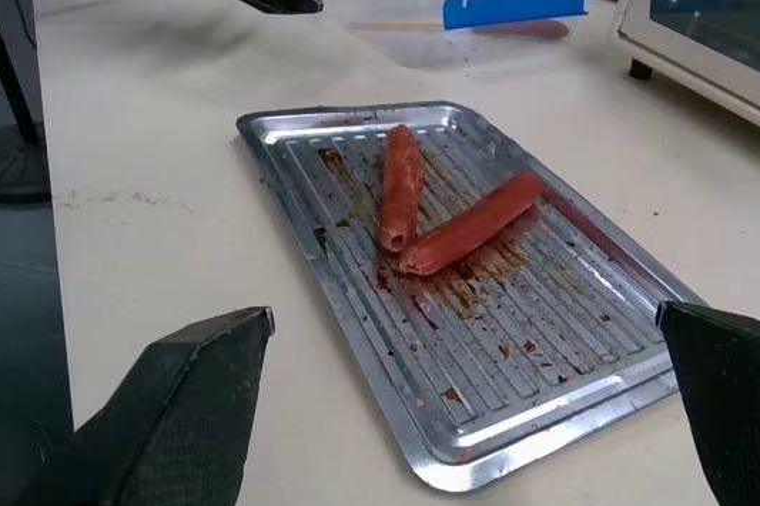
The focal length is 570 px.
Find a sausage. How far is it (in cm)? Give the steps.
Position in the image: (469, 230)
Opposite edges: (463, 212), (483, 242)
Size in the image = sqrt((483 - 463)**2 + (242 - 212)**2) = 36 px
True size ~ 1.6 cm
Distance = focal length * true size / size in the image = 570 * 1.6 / 36 = 25.3 cm
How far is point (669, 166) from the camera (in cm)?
35.6
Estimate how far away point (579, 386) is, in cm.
19.5
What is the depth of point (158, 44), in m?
0.37
